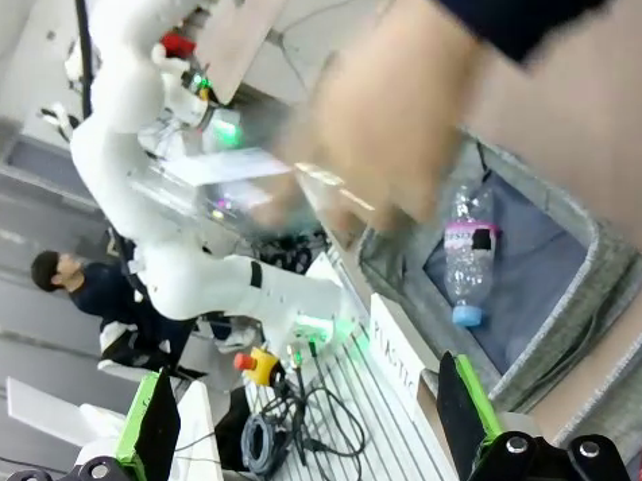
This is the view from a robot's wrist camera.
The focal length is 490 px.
What depth does the camera see the surface at <599, 278> at?

about 351 millimetres

The surface at <285, 387> and the surface at <51, 373>: which one is nearer to the camera?

the surface at <285, 387>

If I'm looking through this camera, how far away is the surface at <573, 369>?

about 403 millimetres

Give the depth of the surface at <557, 136> relative to the camera.

about 506 millimetres

I'm trying to tell which is farther from the camera, the surface at <89, 386> or the surface at <193, 458>.

the surface at <89, 386>

